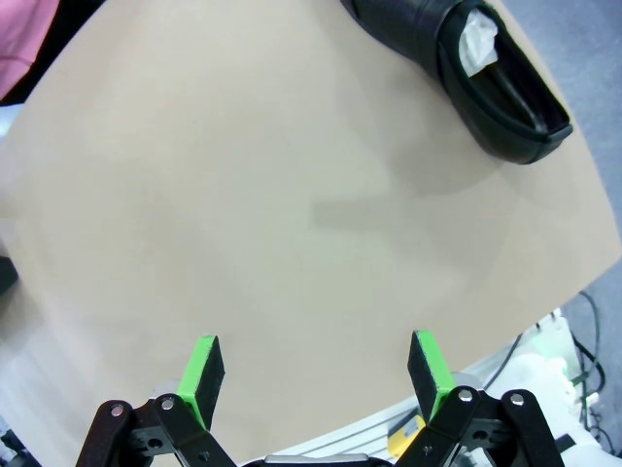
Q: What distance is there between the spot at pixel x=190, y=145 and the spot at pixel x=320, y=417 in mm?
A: 338
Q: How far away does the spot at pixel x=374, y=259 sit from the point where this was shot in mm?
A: 334
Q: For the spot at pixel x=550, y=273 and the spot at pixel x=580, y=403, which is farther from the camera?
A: spot at pixel x=580, y=403
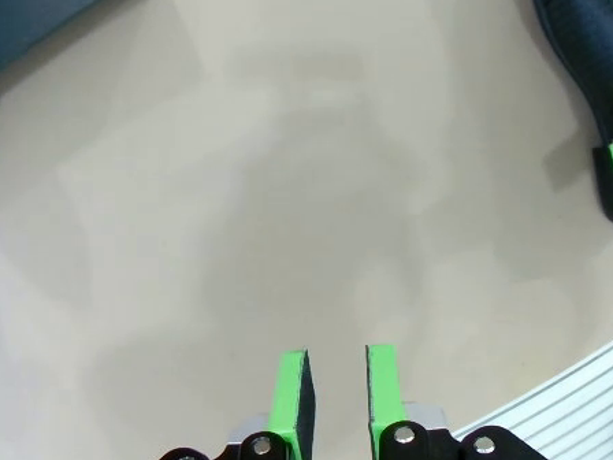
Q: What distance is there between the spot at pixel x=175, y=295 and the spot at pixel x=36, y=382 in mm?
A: 150
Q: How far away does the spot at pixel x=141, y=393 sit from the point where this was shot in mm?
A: 356
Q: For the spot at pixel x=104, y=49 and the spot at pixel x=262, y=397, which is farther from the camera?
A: spot at pixel x=262, y=397
